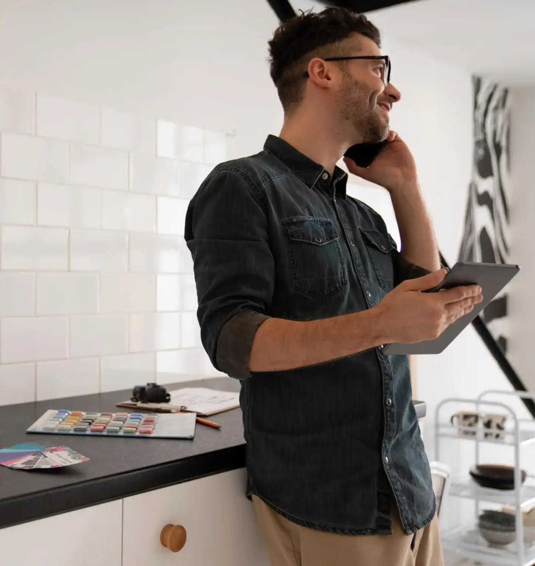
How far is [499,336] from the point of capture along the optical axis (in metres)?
3.88

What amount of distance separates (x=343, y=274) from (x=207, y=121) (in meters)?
1.17

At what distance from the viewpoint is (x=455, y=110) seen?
3453mm

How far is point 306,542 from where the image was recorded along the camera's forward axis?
3.30ft

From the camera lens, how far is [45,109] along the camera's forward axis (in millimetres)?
1666

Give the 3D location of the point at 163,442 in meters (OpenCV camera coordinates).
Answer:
(-0.19, 0.28, 1.19)

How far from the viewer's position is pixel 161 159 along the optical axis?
1.93m

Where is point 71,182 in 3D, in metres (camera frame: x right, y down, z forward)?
(-0.50, -0.26, 1.71)

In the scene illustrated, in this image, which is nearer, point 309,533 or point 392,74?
point 309,533

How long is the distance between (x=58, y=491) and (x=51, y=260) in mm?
873

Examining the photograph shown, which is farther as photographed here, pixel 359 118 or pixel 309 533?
pixel 359 118

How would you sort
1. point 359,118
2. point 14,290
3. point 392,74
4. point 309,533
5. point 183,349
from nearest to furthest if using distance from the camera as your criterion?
point 309,533, point 359,118, point 14,290, point 183,349, point 392,74

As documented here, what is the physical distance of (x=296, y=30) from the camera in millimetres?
1243

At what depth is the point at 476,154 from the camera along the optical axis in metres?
3.64

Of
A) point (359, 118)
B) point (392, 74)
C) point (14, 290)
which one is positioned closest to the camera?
point (359, 118)

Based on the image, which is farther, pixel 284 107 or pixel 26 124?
pixel 26 124

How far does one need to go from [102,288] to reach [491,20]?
6.92ft

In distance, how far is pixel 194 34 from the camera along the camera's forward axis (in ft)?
6.77

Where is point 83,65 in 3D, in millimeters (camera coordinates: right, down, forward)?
(-489, -579, 1765)

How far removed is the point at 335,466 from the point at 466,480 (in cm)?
230

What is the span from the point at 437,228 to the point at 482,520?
52.3 inches

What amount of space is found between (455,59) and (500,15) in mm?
548

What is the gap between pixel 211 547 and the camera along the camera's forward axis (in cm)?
113
